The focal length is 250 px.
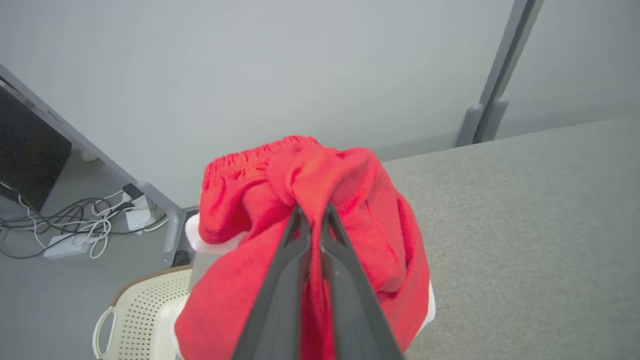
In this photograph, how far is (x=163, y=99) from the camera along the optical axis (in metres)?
0.514

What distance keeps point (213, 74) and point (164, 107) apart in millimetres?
143

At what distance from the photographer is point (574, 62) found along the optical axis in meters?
0.553

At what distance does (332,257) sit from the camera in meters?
0.075

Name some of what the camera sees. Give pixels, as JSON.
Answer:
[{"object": "red garment", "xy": [240, 190]}]

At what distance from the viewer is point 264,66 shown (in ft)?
1.594

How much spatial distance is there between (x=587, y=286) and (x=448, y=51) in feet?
1.483

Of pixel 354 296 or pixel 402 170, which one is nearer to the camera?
pixel 354 296

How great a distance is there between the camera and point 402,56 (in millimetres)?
502

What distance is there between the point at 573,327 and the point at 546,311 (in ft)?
0.084

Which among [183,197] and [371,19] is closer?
[371,19]

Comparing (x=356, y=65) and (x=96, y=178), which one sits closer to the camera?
(x=356, y=65)

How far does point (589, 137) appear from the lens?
1.209ft

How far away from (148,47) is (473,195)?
585mm

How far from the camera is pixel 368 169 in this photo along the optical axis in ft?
0.438

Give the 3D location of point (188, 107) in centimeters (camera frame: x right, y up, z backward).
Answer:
(-28.1, 14.2, -53.4)

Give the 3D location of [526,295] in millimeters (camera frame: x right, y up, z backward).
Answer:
(221, -130, -251)

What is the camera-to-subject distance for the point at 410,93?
1.878 feet
